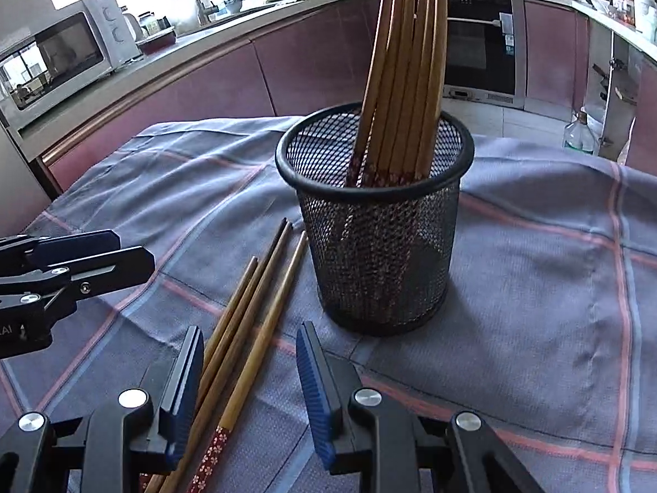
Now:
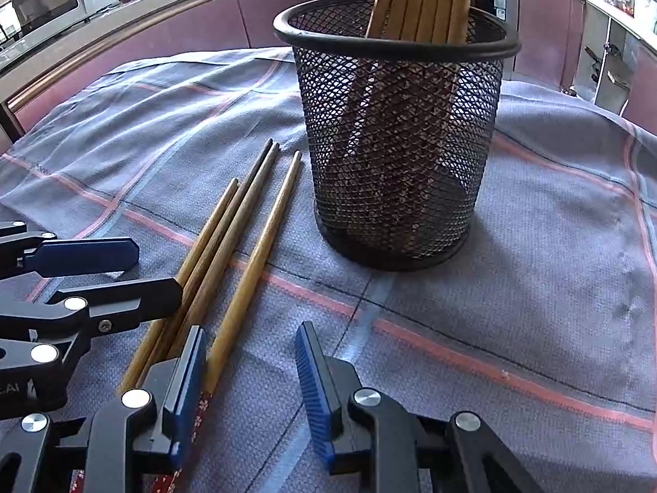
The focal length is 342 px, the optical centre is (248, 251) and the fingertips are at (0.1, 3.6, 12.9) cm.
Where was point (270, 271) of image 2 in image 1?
[280, 337]
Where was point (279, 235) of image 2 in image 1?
[287, 307]
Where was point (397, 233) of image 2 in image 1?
[378, 308]
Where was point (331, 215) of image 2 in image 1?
[329, 292]
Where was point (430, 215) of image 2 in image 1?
[405, 293]
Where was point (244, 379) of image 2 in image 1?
[258, 420]
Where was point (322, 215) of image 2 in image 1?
[322, 291]
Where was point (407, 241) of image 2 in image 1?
[386, 315]
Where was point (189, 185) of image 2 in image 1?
[216, 261]
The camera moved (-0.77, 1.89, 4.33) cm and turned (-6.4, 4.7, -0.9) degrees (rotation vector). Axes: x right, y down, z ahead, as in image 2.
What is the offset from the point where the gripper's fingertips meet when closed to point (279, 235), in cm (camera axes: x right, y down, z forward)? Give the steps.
Same point in image 1: (287, 307)
Lens distortion: small
Without the rotation = (287, 307) rotated by (6.4, -4.7, 0.9) degrees = (258, 268)
Disparity in y = 268 - 235 = 33 px
Pixels from centre = 268 - 251 = 17 px
Depth = (focal length · move down - pixels from centre · move ahead) / disparity = (342 · 1.89 - 17 · 4.33) / 33 = (646.38 - 73.61) / 33 = 572.77 / 33 = 17.4 cm
Right of the camera = (x - centre x) · depth / focal length = (279 - 248) · 17.4 / 342 = 1.6 cm
Down from the camera = (y - centre y) · depth / focal length = (235 - 251) · 17.4 / 342 = -0.8 cm
Offset = (right, down, depth) - fingertips = (1.6, -0.8, 17.4) - (0.1, 3.6, 12.9) = (1.5, -4.4, 4.5) cm
If I closed now, would that point be between the fingertips? no
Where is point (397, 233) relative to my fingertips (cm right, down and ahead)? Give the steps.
Same point in image 1: (378, 308)
Lens distortion: small
Without the rotation = (378, 308) rotated by (6.4, -4.7, 0.9) degrees = (345, 270)
Disparity in x = 345 - 397 = -52 px
Pixels from centre = 345 - 248 = 97 px
Depth = (focal length · move right - pixels from centre · move ahead) / disparity = (342 · (-0.77) - 97 · 4.33) / (-52) = (-263.34 - 420.01) / (-52) = -683.35 / (-52) = 13.1 cm
Right of the camera ≈ 6.1 cm
Down from the camera ≈ -0.8 cm
Offset = (right, down, depth) - fingertips = (6.1, -0.8, 13.1) - (0.1, 3.6, 12.9) = (6.0, -4.4, 0.2) cm
If I closed now, would that point be between the fingertips? no
